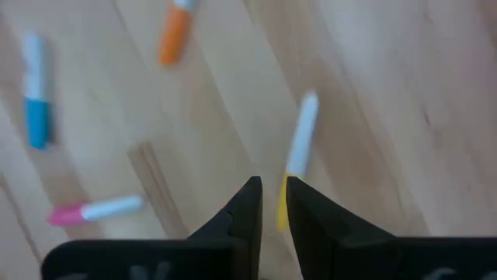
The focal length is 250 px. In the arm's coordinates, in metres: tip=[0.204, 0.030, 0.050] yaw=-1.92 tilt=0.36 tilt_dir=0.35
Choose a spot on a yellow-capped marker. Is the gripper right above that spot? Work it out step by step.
Yellow-capped marker: at (297, 154)
Spot straight below the gripper: (285, 162)
Gap right in the image ≈ 0.008 m
Gap up in the image ≈ 0.005 m
Image right, in the arm's axes = (cos(yaw), sin(yaw)) = (cos(-1.92), sin(-1.92)) = (-0.342, -0.940)
Image up, in the arm's axes = (-sin(yaw), cos(yaw)) = (0.940, -0.342)
Move = gap right · image right + gap up · image up = 0.008 · (-0.342, -0.940) + 0.005 · (0.940, -0.342) = (0.002, -0.009) m
Goal = tip + move = (0.204, 0.030) + (0.002, -0.009) = (0.206, 0.021) m
Length of the move = √(0.002² + (-0.009)²) = 0.009 m
Lined up (within 0.02 m)? 0.009 < 0.02, so yes
